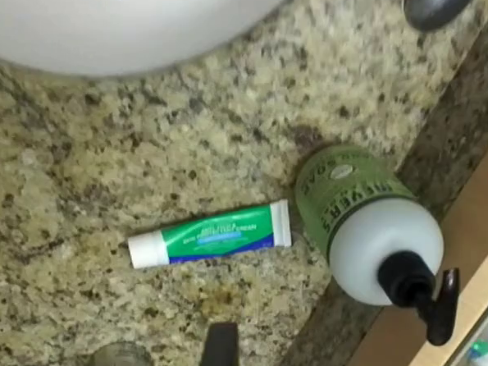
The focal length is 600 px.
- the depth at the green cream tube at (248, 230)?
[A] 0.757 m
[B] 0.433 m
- B
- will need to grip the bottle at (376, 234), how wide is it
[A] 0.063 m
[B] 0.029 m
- A
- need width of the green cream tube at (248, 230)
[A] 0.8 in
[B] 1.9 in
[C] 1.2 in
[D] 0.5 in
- C
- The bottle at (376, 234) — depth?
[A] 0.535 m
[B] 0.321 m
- B
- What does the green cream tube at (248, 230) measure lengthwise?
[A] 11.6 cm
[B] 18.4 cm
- A
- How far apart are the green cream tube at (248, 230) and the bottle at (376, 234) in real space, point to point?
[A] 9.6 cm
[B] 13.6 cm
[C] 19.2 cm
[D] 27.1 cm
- B
